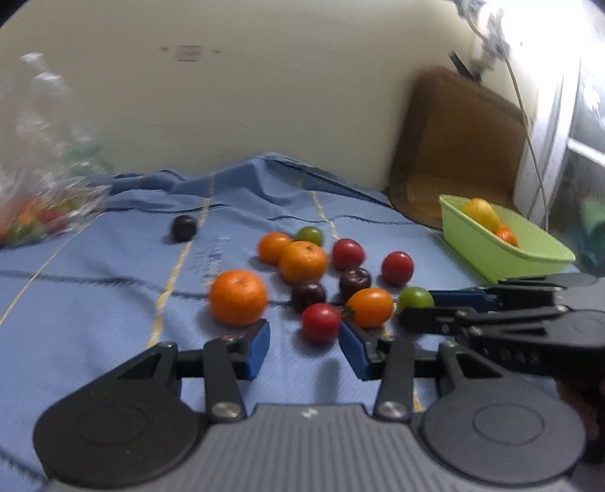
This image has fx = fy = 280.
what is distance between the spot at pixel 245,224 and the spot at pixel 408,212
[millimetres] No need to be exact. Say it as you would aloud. two hundred seventy millimetres
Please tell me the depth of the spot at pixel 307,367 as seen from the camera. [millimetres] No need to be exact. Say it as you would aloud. one hundred fifty-nine millimetres
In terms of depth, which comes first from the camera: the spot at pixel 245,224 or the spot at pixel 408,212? the spot at pixel 245,224
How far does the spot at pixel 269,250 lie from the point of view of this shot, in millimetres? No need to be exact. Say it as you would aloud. two hundred thirty-seven millimetres
